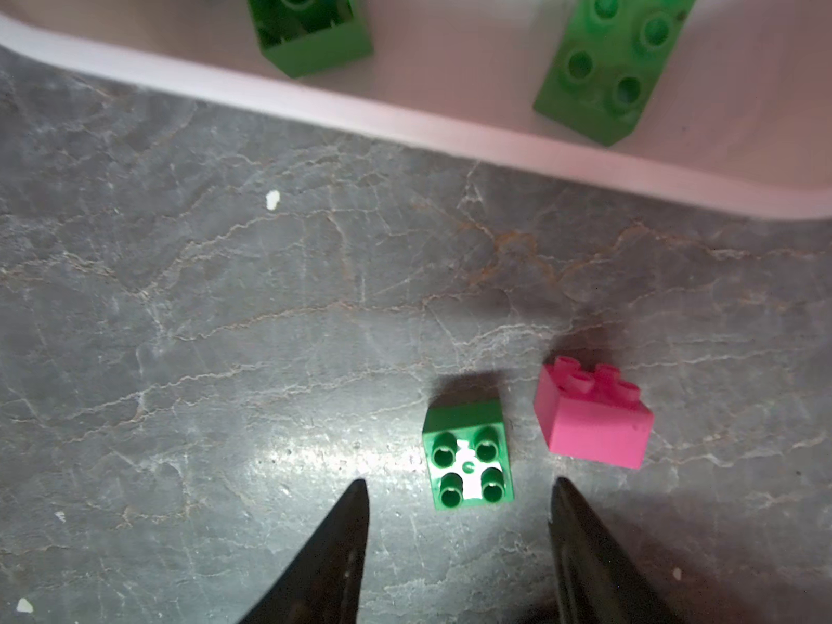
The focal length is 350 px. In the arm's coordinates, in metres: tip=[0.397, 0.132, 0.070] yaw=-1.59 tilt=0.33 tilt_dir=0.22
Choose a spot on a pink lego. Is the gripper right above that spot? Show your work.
Pink lego: at (594, 419)
Spot straight below the gripper: (459, 430)
Offset right in the image ≈ 0.046 m
Offset up in the image ≈ 0.011 m
Image right, in the arm's axes = (cos(yaw), sin(yaw)) = (cos(-1.59), sin(-1.59)) = (-0.019, -1.000)
Image up, in the arm's axes = (-sin(yaw), cos(yaw)) = (1.000, -0.019)
Move = offset right * image right + offset up * image up = 0.046 * (-0.019, -1.000) + 0.011 * (1.000, -0.019) = (0.010, -0.046) m
New position = tip + move = (0.397, 0.132) + (0.010, -0.046) = (0.407, 0.086) m
Distance to move = sqrt(0.010^2 + (-0.046)^2) = 0.047 m
Lined up (within 0.02 m)? 0.047 >= 0.02, so no
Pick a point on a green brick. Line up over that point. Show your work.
Green brick: at (619, 42)
Spot straight below the gripper: (459, 430)
Offset right in the image ≈ 0.048 m
Offset up in the image ≈ 0.120 m
Image right, in the arm's axes = (cos(yaw), sin(yaw)) = (cos(-1.59), sin(-1.59)) = (-0.019, -1.000)
Image up, in the arm's axes = (-sin(yaw), cos(yaw)) = (1.000, -0.019)
Move = offset right * image right + offset up * image up = 0.048 * (-0.019, -1.000) + 0.120 * (1.000, -0.019) = (0.119, -0.050) m
New position = tip + move = (0.397, 0.132) + (0.119, -0.050) = (0.516, 0.082) m
Distance to move = sqrt(0.119^2 + (-0.050)^2) = 0.129 m
Lined up before moving (within 0.02 m)? 0.129 >= 0.02, so no
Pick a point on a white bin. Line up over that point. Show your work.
White bin: at (802, 118)
Spot straight below the gripper: (459, 430)
Offset right in the image ≈ 0.102 m
Offset up in the image ≈ 0.099 m
Image right, in the arm's axes = (cos(yaw), sin(yaw)) = (cos(-1.59), sin(-1.59)) = (-0.019, -1.000)
Image up, in the arm's axes = (-sin(yaw), cos(yaw)) = (1.000, -0.019)
Move = offset right * image right + offset up * image up = 0.102 * (-0.019, -1.000) + 0.099 * (1.000, -0.019) = (0.097, -0.104) m
New position = tip + move = (0.397, 0.132) + (0.097, -0.104) = (0.494, 0.028) m
Distance to move = sqrt(0.097^2 + (-0.104)^2) = 0.142 m
Lined up before moving (within 0.02 m)? 0.142 >= 0.02, so no
